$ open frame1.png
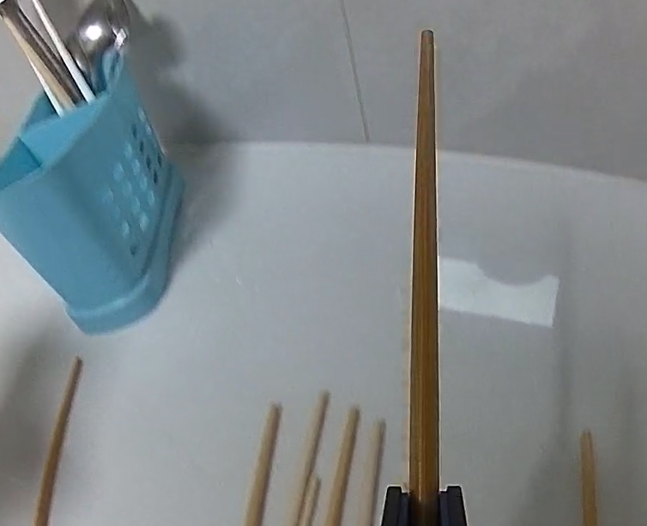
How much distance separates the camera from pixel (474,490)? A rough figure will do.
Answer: 9 inches.
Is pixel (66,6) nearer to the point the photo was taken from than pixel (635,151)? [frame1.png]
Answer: No.
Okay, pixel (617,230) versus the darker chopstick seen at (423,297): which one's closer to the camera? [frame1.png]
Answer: The darker chopstick seen at (423,297).
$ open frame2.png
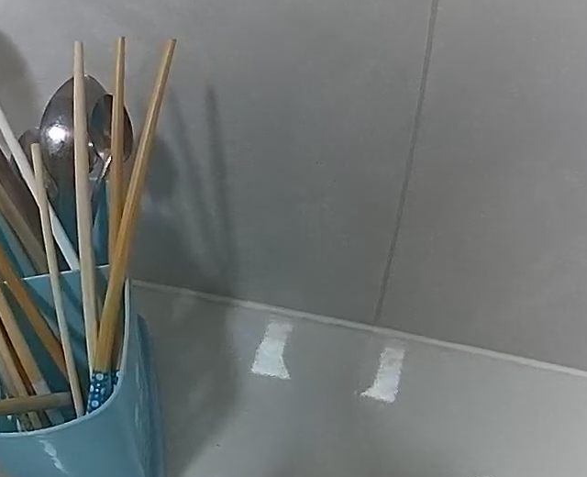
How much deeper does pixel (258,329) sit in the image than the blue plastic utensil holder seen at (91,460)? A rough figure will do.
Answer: 7 inches.
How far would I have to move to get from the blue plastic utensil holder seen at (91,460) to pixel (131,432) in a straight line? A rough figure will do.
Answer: 1 inch.
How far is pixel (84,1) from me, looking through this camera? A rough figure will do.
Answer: 11 inches.
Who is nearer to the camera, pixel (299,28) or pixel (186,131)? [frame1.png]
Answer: Pixel (299,28).
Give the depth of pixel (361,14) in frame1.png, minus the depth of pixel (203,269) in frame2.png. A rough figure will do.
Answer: -3 inches.
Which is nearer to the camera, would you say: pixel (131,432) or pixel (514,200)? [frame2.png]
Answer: Pixel (131,432).
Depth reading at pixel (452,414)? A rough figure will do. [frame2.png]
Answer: 14 inches.
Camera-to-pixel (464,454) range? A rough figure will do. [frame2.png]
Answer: 13 inches.
